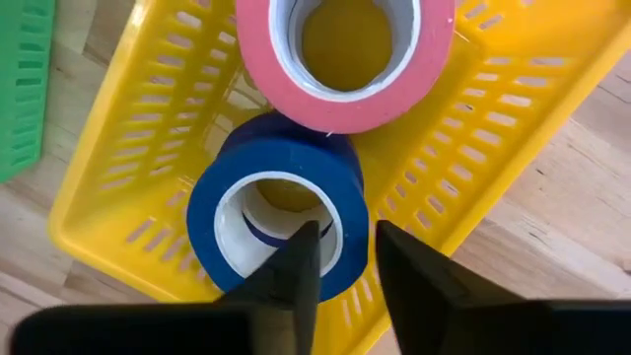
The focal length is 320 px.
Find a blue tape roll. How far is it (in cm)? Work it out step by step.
Location: (272, 149)
Edges: (191, 195), (366, 213)
Apparent size = sqrt((366 - 191)^2 + (213 - 195)^2) = 176 px
Actual size: about 5.7 cm
Distance from the camera = focal length * actual size / apparent size = 320 * 5.7 / 176 = 10.4 cm
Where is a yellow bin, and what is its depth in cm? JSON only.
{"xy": [537, 48], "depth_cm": 10.3}
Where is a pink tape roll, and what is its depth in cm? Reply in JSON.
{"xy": [329, 109], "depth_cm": 9.2}
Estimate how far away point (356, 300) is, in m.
0.123
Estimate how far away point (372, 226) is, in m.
0.143
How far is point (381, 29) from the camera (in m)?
0.132
